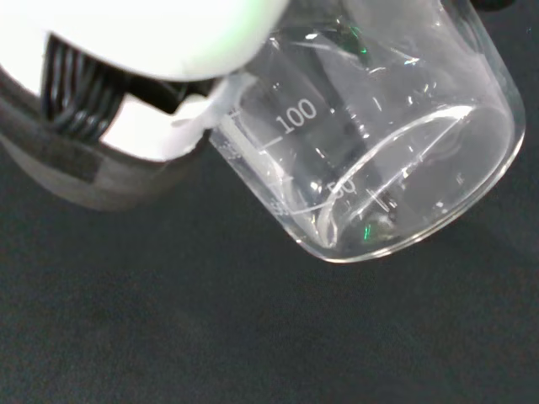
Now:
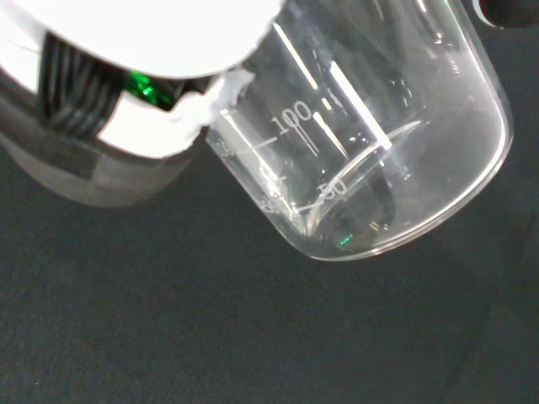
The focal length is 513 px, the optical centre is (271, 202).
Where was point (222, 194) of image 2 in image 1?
[274, 232]
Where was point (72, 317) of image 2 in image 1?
[119, 380]
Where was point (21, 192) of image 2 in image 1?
[68, 249]
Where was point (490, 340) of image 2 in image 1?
out of view
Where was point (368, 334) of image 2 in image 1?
[484, 393]
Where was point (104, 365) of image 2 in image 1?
out of view
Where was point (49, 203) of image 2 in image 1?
[94, 257]
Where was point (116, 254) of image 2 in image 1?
[163, 307]
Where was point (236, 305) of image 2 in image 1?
[303, 360]
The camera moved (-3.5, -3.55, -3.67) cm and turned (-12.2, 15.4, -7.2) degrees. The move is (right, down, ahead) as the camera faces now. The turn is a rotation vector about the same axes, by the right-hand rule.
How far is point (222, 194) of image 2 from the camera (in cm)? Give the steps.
In image 1: (274, 232)
Lens distortion: small
Without the rotation = (274, 232) rotated by (12.2, -15.4, 7.2) degrees = (135, 112)
Parallax in x = 135 − 222 = -87 px
Pixels from centre = 135 − 271 = -136 px
Depth = (focal length × move right − pixels from centre × move ahead) ÷ parallax = (513 × (-3.5) − (-136) × (-3.67)) ÷ (-87) = (-1795.5 − 499.12) ÷ (-87) = -2294.62 ÷ (-87) = 26.4 cm
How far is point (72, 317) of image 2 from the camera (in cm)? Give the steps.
In image 1: (119, 380)
Lens distortion: small
Without the rotation = (119, 380) rotated by (12.2, -15.4, 7.2) degrees = (-53, 248)
Parallax in x = -53 − 72 = -125 px
Pixels from centre = -53 − 271 = -324 px
Depth = (focal length × move right − pixels from centre × move ahead) ÷ parallax = (513 × (-3.5) − (-324) × (-3.67)) ÷ (-125) = (-1795.5 − 1189.08) ÷ (-125) = -2984.58 ÷ (-125) = 23.9 cm
